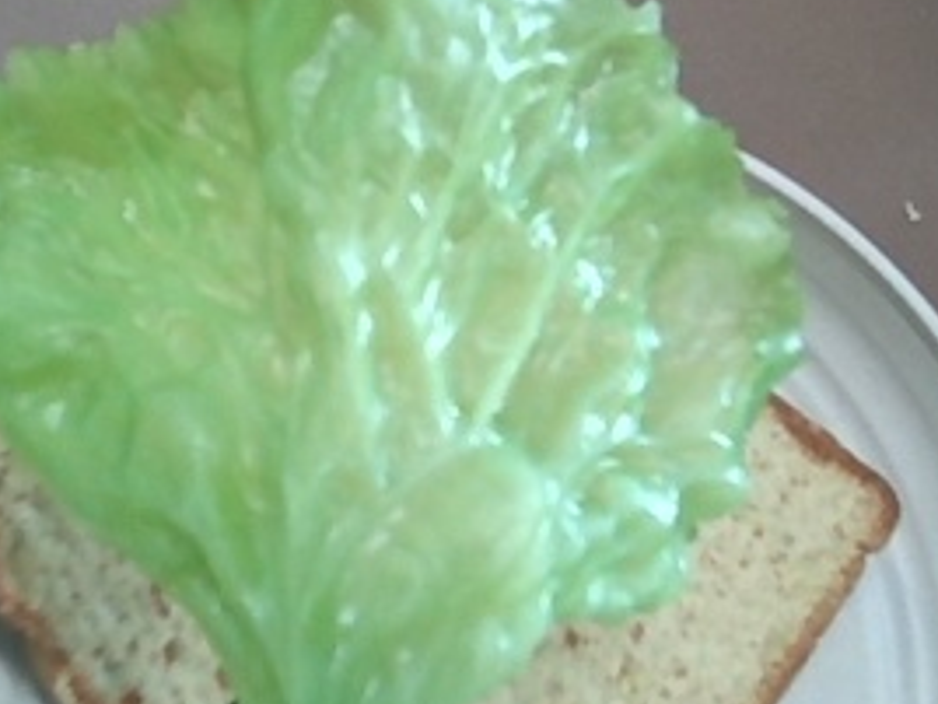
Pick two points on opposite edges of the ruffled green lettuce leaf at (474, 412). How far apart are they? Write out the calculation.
Real size ≈ 7.8 cm
Endpoints: (128, 557), (797, 279)
Apparent size = √((797 − 128)² + (557 − 279)²) = 724 px
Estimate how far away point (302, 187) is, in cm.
12.8
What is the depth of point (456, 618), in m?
0.12
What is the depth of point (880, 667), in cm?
24.1
